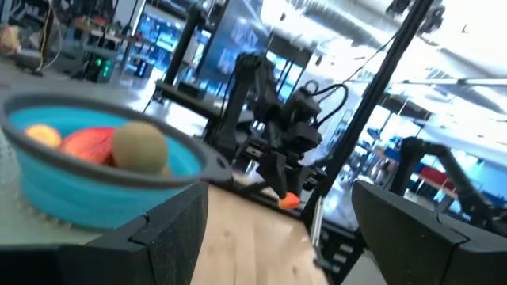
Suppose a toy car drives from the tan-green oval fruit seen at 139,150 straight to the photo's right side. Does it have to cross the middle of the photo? yes
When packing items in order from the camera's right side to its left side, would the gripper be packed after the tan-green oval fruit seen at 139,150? no
